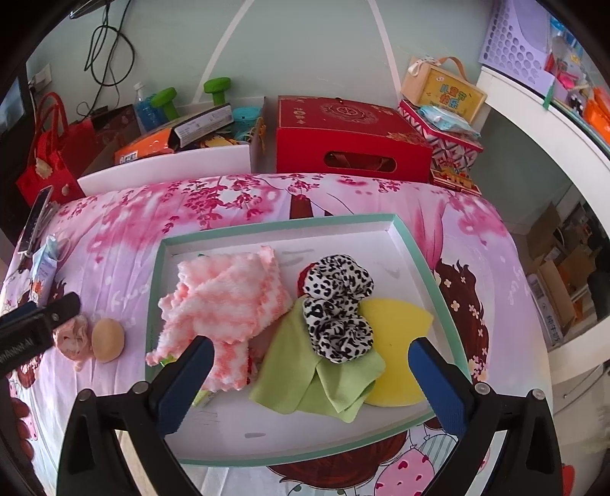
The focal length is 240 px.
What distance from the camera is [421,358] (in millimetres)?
91

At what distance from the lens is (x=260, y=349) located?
19.9 cm

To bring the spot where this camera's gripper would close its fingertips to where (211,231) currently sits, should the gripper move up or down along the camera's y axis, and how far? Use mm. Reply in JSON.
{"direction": "up", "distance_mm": 79}

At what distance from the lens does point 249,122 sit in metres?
0.466

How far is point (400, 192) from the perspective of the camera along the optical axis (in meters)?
0.352

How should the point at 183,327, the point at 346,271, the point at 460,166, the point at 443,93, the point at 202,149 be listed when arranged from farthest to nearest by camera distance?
the point at 460,166, the point at 443,93, the point at 202,149, the point at 346,271, the point at 183,327

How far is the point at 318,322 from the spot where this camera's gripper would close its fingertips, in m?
0.048

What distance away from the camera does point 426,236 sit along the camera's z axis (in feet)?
0.994

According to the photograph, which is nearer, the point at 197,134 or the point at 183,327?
the point at 183,327

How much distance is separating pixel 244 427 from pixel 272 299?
4.74 inches

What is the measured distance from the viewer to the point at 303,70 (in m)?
0.453

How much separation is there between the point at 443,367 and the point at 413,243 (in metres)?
0.213

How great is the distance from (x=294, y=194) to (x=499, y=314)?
1.129 feet

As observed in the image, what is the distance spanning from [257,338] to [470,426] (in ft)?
0.610

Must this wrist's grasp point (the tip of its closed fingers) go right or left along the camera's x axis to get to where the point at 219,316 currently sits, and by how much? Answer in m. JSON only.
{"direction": "left", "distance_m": 0.070}

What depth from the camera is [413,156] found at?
1.389 ft

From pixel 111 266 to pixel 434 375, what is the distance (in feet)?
1.188

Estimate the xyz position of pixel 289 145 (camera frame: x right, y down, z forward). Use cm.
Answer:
(-3.7, -22.7, 38.9)

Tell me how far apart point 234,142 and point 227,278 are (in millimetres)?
365

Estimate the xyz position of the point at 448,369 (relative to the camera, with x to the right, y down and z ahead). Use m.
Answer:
(0.055, 0.040, 0.075)

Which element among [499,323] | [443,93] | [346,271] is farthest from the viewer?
[443,93]

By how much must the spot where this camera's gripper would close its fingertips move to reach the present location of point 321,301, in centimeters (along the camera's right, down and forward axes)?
(0.9, -1.1, 5.2)

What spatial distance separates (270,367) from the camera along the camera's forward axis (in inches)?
7.36

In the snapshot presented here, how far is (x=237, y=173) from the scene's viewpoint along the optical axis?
373mm

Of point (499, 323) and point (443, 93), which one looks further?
point (443, 93)

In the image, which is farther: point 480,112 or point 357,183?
point 480,112

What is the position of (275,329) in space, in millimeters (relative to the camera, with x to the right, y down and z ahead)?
(-31, 56, 210)
